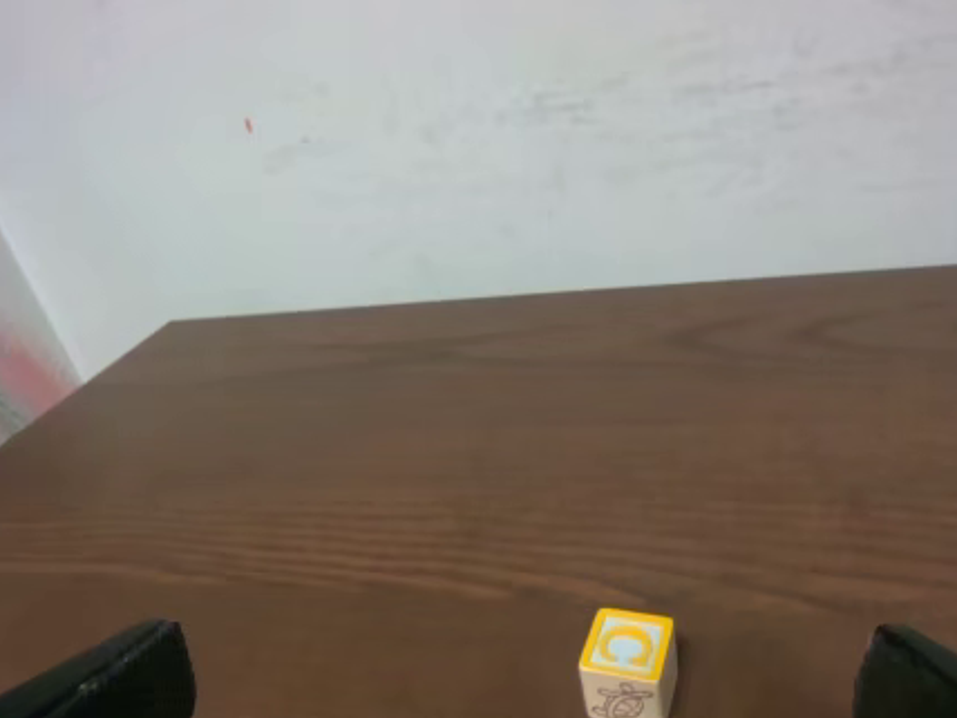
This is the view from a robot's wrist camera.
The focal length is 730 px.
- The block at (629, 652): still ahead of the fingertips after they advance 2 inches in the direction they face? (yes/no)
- yes
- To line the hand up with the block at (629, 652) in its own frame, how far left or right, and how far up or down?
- 1.6 inches right, then 4.9 inches down
